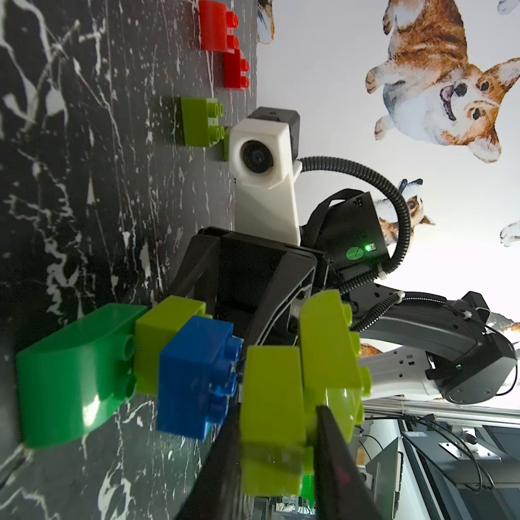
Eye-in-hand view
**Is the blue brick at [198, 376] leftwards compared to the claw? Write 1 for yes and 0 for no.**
1

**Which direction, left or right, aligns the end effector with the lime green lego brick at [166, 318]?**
Should be left.

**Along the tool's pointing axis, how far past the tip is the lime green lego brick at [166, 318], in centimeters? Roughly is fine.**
4 centimeters.

